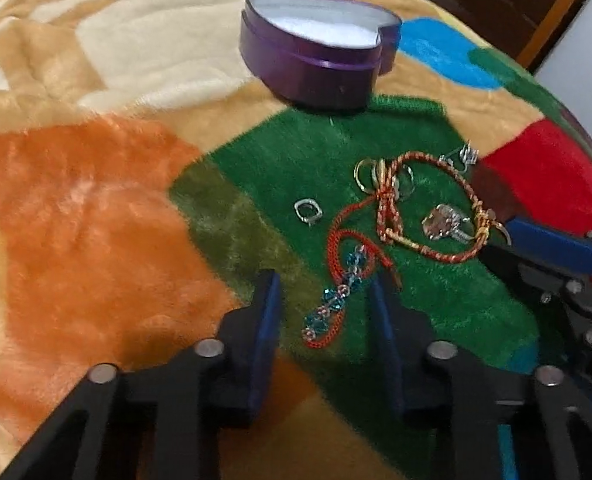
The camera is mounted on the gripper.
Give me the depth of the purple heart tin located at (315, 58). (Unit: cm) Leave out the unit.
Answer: 15.2
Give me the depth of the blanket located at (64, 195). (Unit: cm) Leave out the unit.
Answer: 10.6
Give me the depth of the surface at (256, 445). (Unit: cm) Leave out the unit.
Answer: 8.5
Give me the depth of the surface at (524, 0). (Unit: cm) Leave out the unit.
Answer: 124.9
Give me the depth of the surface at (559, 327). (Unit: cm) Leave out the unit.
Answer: 10.8
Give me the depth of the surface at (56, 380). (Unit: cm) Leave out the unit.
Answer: 7.3
